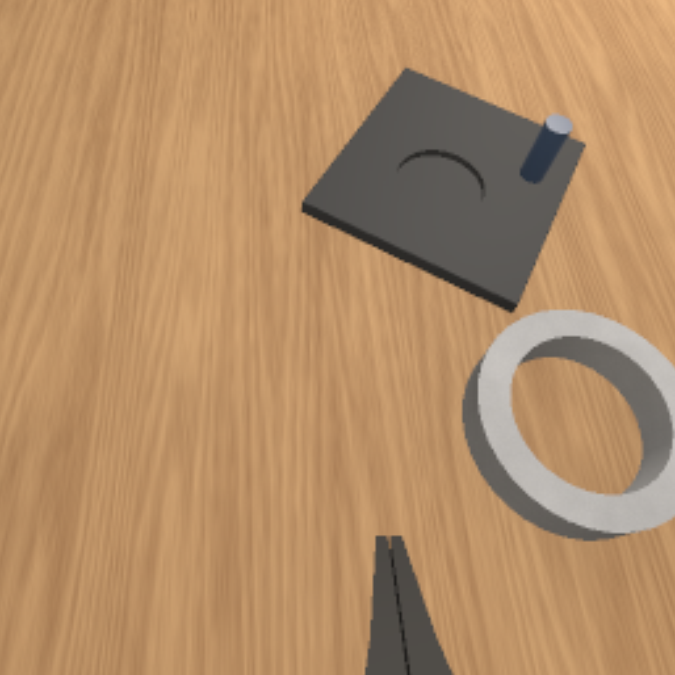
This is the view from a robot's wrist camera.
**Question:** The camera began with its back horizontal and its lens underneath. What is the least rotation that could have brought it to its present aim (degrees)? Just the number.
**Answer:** 28

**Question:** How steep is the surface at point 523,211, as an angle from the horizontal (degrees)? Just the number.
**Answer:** 0

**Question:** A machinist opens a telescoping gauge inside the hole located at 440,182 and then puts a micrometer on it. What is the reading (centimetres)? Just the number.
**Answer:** 5.5

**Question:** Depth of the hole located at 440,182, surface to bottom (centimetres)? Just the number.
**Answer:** 0.5

